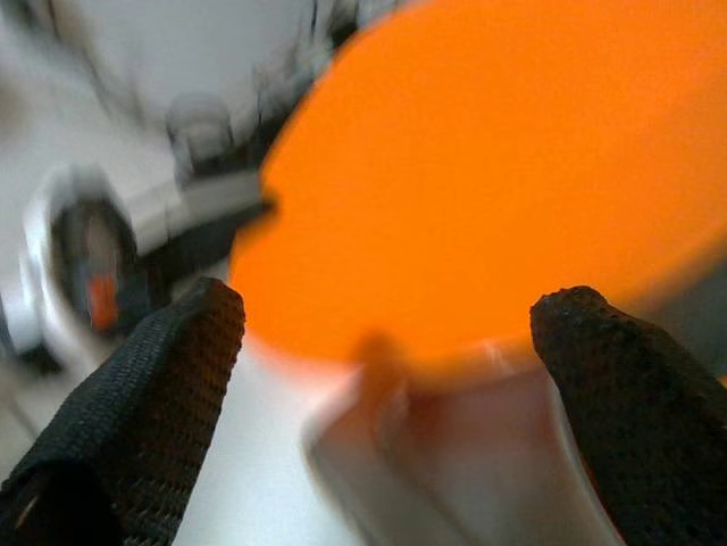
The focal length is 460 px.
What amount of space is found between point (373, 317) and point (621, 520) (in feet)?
0.398

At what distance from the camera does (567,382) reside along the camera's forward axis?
0.285 ft

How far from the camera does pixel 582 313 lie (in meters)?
0.084

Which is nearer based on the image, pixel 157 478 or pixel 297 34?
pixel 157 478

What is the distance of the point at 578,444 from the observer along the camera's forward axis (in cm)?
8.4

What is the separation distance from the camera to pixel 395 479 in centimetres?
15.5

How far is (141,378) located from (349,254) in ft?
0.522

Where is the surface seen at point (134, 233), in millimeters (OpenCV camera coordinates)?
(-105, -15, 207)

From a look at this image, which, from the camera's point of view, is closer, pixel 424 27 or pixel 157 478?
pixel 157 478

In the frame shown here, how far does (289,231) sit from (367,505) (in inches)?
5.58

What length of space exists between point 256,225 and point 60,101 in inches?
21.13

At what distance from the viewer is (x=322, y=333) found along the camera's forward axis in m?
0.191

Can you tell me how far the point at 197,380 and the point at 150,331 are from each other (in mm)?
11

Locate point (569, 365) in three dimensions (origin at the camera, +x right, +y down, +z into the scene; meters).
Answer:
(0.040, 0.019, 0.086)

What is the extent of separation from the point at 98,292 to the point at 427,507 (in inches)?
6.28

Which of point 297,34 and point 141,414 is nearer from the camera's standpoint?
point 141,414

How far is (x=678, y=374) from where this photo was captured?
6.5 centimetres

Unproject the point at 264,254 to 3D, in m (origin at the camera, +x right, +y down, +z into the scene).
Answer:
(-0.052, -0.006, 0.237)

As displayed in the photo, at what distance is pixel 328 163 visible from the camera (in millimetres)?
258

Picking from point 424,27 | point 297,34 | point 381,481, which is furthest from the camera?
point 297,34

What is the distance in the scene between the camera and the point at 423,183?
21.1 cm

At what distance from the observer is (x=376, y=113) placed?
0.253 meters

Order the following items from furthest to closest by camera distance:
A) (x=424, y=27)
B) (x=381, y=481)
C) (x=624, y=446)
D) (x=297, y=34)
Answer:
(x=297, y=34), (x=424, y=27), (x=381, y=481), (x=624, y=446)
